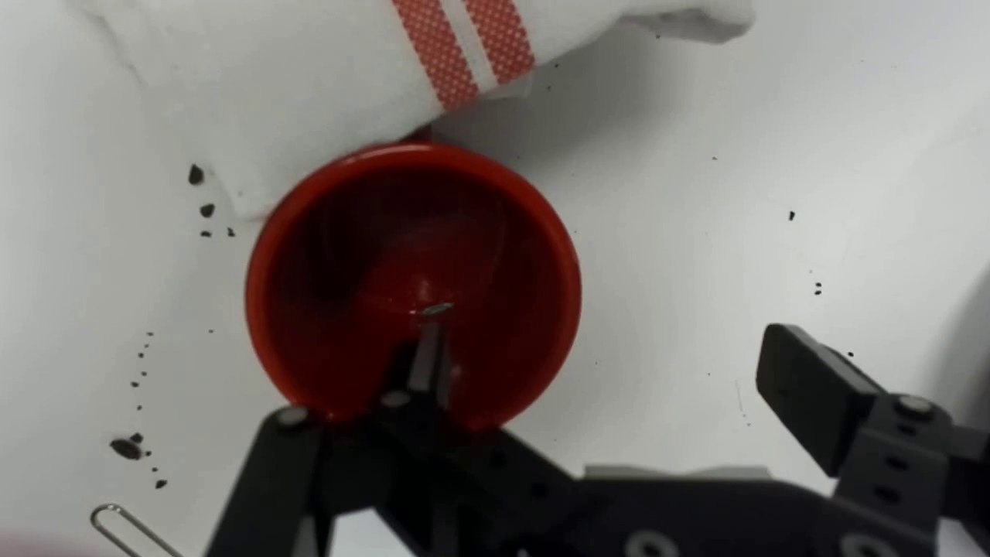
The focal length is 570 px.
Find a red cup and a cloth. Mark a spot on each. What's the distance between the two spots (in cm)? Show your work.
Red cup: at (414, 233), depth ≈ 22.4 cm
Cloth: at (287, 82), depth ≈ 14.9 cm
Difference in the image plane ≈ 4.0 cm
Depth difference = 22.4 - 14.9 = 7.5 cm
Straight-line distance = √(difference in the image plane² + depth difference²) = √(4.0² + 7.5²) = 8.5 cm
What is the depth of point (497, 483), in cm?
8.6
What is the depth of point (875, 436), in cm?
9.8
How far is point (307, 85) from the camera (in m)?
0.148
